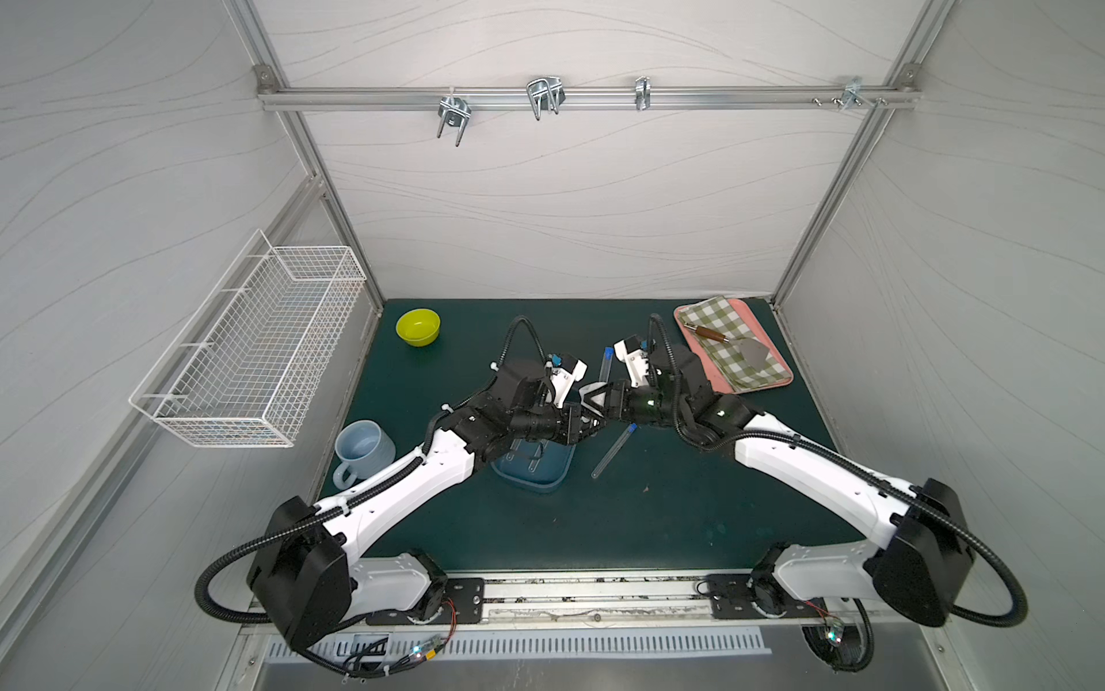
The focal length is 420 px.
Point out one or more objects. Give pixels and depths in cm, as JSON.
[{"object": "pink plastic tray", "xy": [742, 310], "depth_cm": 120.9}, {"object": "aluminium base rail", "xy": [618, 597], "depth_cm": 76.7}, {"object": "white wire basket", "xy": [252, 368], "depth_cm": 69.6}, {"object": "yellow green bowl", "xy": [418, 327], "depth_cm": 113.9}, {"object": "wooden handled metal spatula", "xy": [752, 351], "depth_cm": 110.3}, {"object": "aluminium cross rail", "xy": [268, 98], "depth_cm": 78.5}]
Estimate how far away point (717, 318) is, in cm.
118.9
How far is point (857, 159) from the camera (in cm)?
92.2
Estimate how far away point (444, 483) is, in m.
0.527
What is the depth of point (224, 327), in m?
0.663
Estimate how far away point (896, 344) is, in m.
0.835
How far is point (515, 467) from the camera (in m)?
0.908
